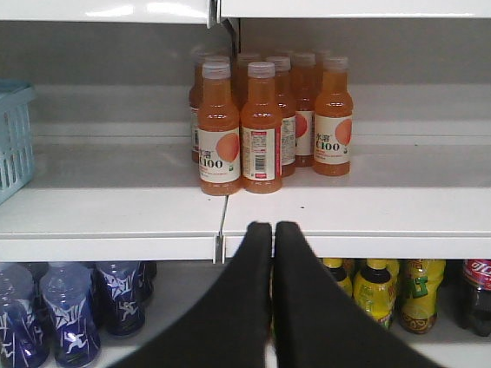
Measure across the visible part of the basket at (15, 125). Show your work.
Real size ≈ 17.1 cm
Endpoints: (15, 81), (15, 192)
Size in the image = 192 − 81 = 111 px
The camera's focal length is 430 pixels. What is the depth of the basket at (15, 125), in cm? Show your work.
Depth = focal length × real size ÷ size in the image = 430 × 17.1 ÷ 111 = 66.2 cm
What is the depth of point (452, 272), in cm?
84.7
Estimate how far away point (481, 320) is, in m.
0.78
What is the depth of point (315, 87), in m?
0.73
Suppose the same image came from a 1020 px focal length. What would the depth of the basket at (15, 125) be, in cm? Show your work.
Depth = focal length × real size ÷ size in the image = 1020 × 17.1 ÷ 111 = 157.1 cm
